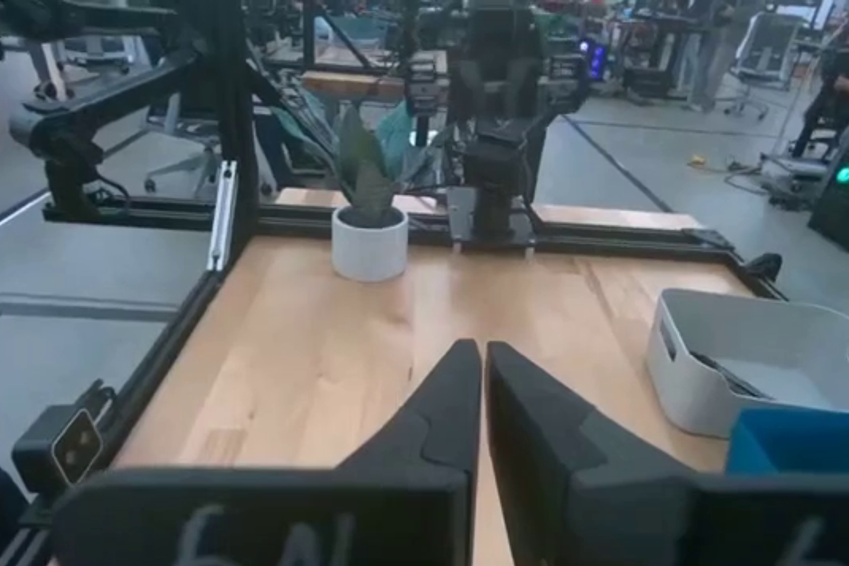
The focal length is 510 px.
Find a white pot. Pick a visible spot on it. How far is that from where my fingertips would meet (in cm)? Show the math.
Where the fingertips would meet: pixel (481, 371), depth ≈ 10.9 cm
White pot: pixel (367, 248), depth ≈ 64.9 cm
Forward = object depth − fingertip depth = 64.9 − 10.9 = 54.0 cm
Right of the fingertips ≈ -9.2 cm
Down from the fingertips ≈ -6.4 cm
Distance = √(forward² + right² + down²) = √(54.0² + (-9.2)² + (-6.4)²) = 55.2 cm
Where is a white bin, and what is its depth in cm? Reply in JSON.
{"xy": [808, 363], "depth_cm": 55.5}
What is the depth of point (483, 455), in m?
0.42
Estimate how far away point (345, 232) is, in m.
0.65
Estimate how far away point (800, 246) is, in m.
2.98
